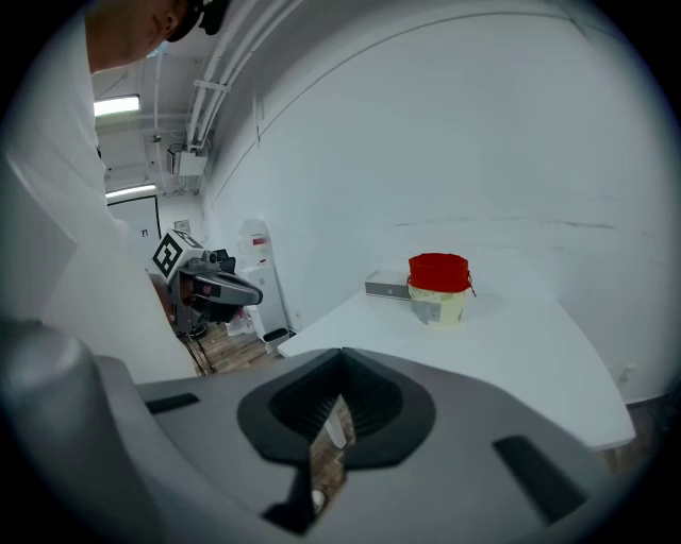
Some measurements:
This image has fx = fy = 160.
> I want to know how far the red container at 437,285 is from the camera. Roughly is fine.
16 inches.
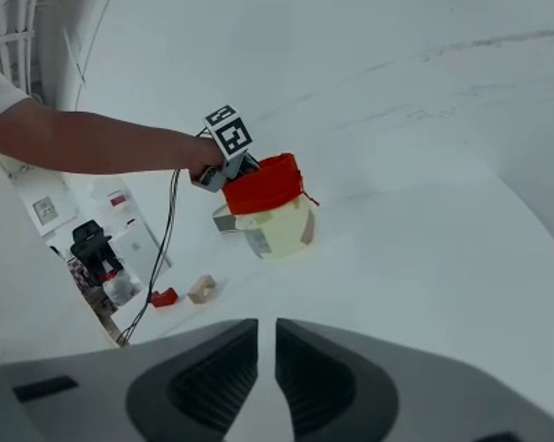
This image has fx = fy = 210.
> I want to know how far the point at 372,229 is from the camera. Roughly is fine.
16 inches.
